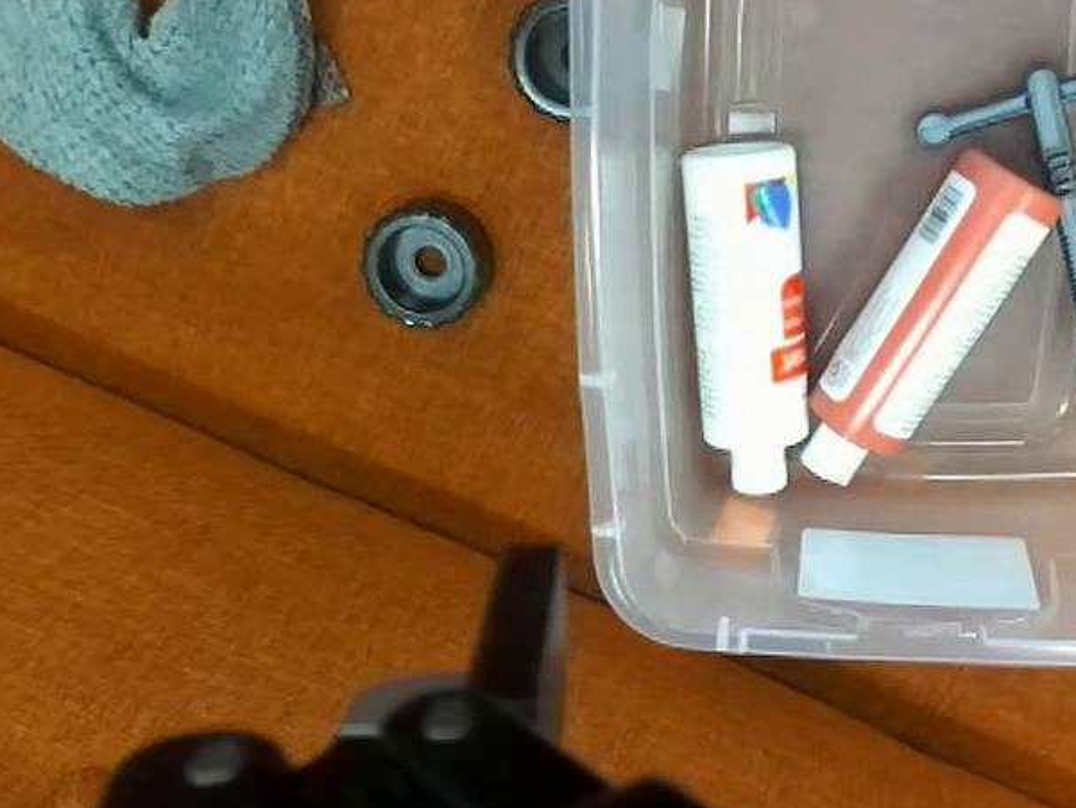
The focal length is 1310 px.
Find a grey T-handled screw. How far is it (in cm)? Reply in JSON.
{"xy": [1053, 137], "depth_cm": 58.7}
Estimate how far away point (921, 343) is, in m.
0.605
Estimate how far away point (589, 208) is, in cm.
51.1
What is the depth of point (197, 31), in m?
0.581
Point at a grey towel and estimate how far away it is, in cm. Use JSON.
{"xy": [147, 110], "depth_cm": 57.8}
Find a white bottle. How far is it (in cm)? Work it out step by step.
Position in the image: (743, 208)
Edges: (695, 322), (804, 314)
Size in pixels = √((804 − 695)² + (322 − 314)²) = 109 px
Real size ≈ 5.1 cm
Distance = focal length × real size / size in pixels = 1310 × 5.1 / 109 = 61.3 cm
